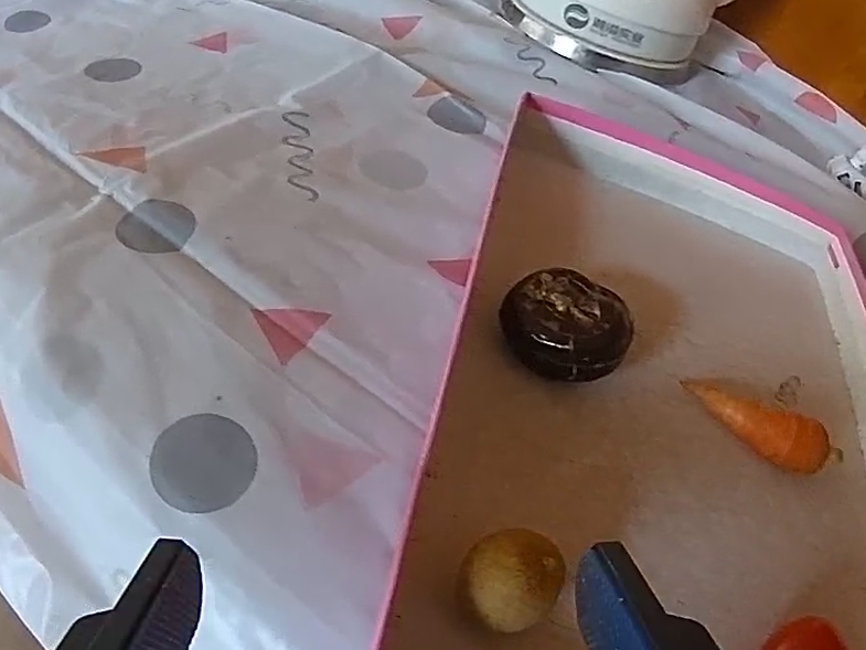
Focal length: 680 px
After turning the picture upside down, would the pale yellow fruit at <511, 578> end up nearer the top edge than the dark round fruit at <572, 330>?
yes
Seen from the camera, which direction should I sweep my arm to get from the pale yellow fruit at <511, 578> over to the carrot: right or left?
right
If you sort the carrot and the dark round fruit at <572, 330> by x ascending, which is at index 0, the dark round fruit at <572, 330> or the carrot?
the dark round fruit
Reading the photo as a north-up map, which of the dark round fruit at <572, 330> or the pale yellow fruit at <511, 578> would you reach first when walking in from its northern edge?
the dark round fruit
